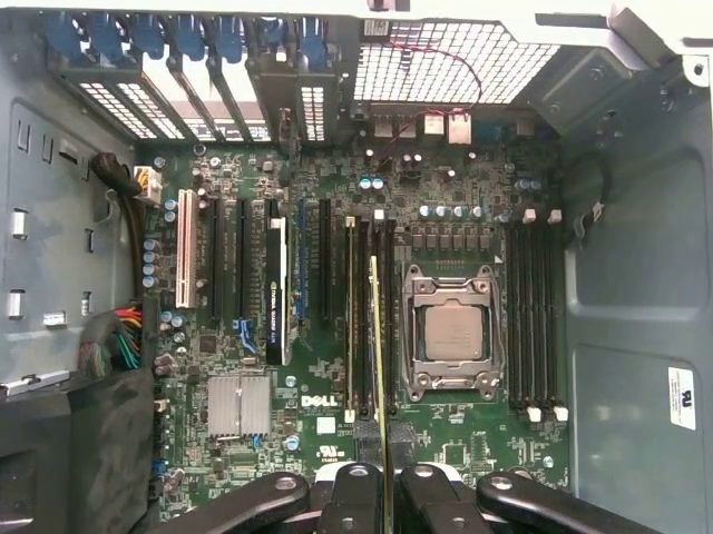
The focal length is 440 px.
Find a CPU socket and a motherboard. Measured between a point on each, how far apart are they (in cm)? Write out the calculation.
CPU socket: pixel (451, 344), depth ≈ 33.0 cm
Motherboard: pixel (236, 405), depth ≈ 31.6 cm
Difference across the image ≈ 16.3 cm
Depth difference = 33.0 − 31.6 = 1.4 cm
Total distance = √(difference across the image² + depth difference²) = √(16.3² + 1.4²) = 16.4 cm
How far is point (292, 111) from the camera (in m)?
0.275
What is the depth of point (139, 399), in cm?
27.7
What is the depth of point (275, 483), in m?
0.107
